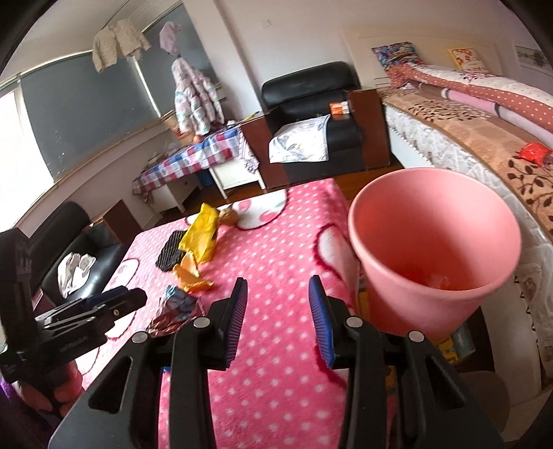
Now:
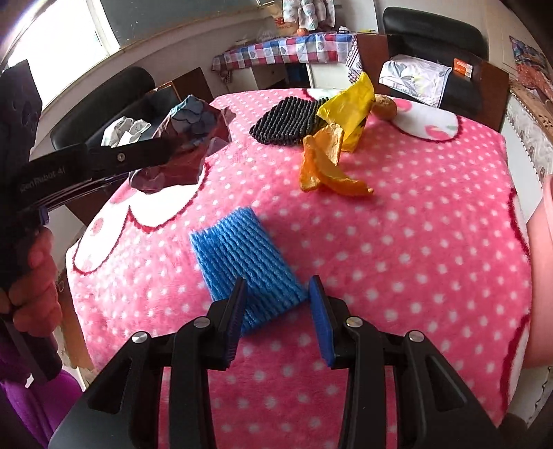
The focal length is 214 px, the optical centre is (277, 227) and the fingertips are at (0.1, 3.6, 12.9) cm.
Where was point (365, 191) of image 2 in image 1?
[209, 286]
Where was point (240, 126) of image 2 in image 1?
[152, 260]
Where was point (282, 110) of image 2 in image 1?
[171, 244]
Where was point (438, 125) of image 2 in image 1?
[270, 208]
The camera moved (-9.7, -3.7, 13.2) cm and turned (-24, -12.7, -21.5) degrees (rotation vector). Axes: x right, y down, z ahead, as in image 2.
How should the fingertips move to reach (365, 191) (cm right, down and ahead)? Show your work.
Match in image 1: (209, 286)
Lens distortion: too large to triangulate
Estimated depth ~ 14.9 cm
Right of the camera ~ 6.6 cm
Down from the camera ~ -2.7 cm
From the fingertips = (right, down, depth) - fingertips = (6.6, -2.7, 14.9) - (0.1, 3.6, 12.9) = (6.5, -6.3, 2.0) cm
Would the fingertips close on that exact spot? no
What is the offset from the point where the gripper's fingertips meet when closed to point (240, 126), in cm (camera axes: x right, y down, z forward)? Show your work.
Match in image 1: (152, 260)
Lens distortion: too large to triangulate
Estimated depth ~ 28.1 cm
Right of the camera ~ -5.4 cm
Down from the camera ~ -14.7 cm
From the fingertips = (right, down, depth) - fingertips = (-5.4, -14.7, 28.1) - (0.1, 3.6, 12.9) = (-5.5, -18.3, 15.2) cm
Would the fingertips close on that exact spot? no
